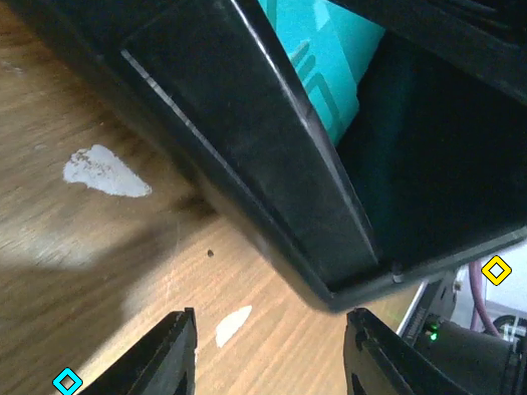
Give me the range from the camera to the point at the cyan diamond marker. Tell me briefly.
It's 3.6 inches away.
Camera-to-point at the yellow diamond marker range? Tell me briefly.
It's roughly 23.2 inches from the lens.
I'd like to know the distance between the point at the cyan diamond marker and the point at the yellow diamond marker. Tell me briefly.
25.2 inches
